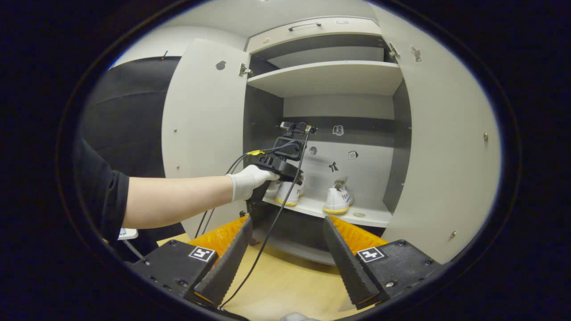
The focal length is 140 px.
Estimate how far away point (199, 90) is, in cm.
27.5
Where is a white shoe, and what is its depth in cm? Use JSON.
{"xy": [292, 199], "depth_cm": 38.1}
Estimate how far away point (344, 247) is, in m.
0.083
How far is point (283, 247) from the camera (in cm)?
42.7
